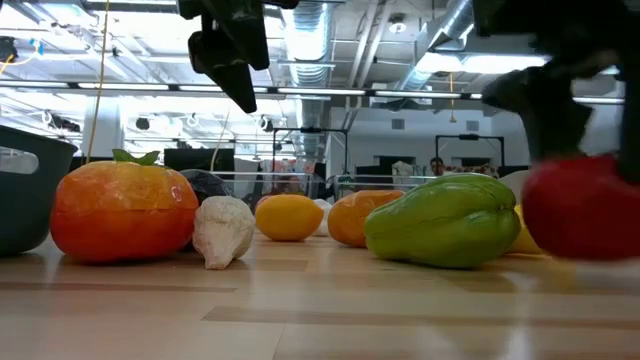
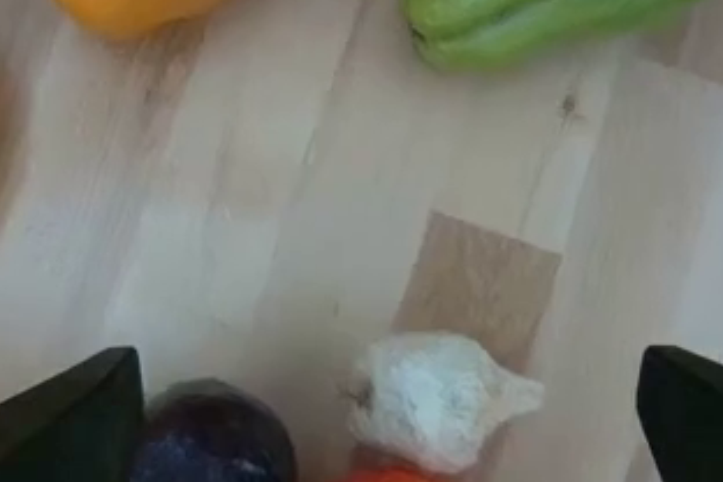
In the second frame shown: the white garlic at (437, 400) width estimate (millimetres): 48
